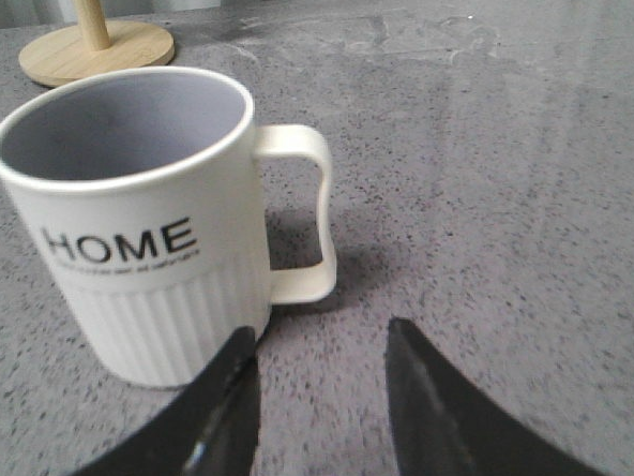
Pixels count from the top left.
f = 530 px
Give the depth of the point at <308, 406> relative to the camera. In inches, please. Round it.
8 in.
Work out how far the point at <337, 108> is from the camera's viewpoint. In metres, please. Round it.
0.38 m.
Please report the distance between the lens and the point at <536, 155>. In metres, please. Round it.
0.32 m.
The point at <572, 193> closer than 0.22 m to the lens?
Nope.
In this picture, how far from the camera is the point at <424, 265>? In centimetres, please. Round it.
25 cm.
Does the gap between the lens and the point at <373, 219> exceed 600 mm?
Nope.
